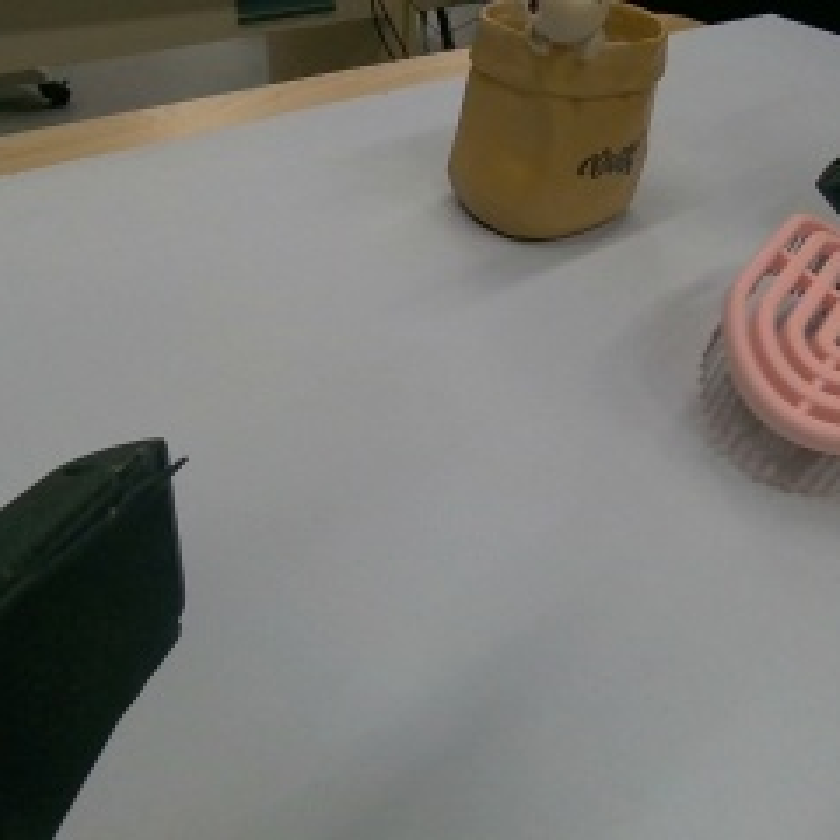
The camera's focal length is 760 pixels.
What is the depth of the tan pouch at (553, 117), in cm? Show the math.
True span ≈ 7.5 cm
Endpoints: (464, 100), (646, 135)
Span in pixels = √((646 − 464)² + (135 − 100)²) = 185 px
Distance from the camera = focal length × true span / span in pixels = 760 × 7.5 / 185 = 30.8 cm
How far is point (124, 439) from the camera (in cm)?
21.8
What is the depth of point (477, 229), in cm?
32.5
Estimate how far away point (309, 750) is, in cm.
15.6
